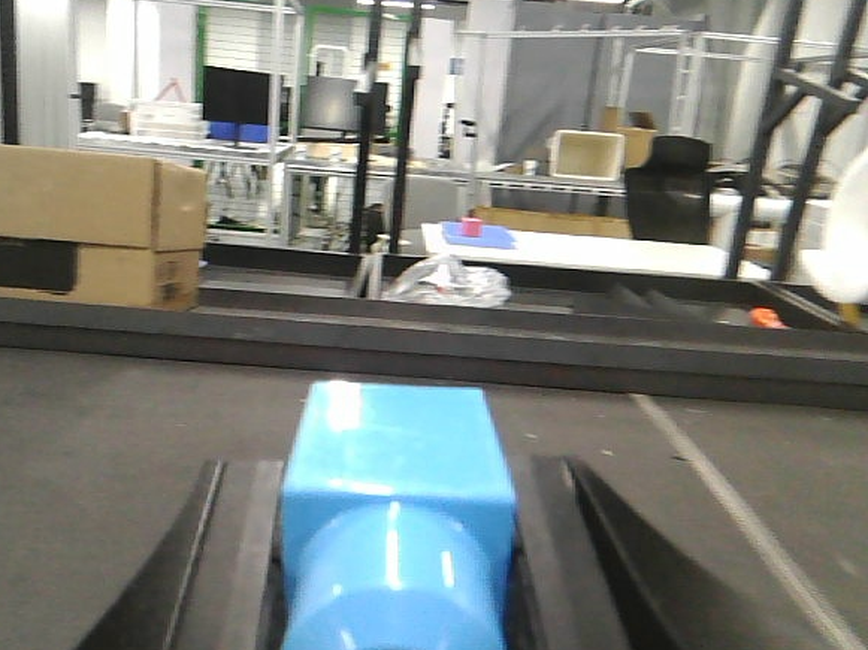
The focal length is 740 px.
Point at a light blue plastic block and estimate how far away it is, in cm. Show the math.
Position in the image: (393, 450)
Edge pixels: (281, 537), (514, 539)
Apparent span = √((514 - 281)² + (539 - 537)²) = 233 px
True span ≈ 2.9 cm
Depth = focal length × true span / apparent span = 740 × 2.9 / 233 = 9.2 cm
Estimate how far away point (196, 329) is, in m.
1.04
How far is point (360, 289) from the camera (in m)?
1.66
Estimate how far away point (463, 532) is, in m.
0.09
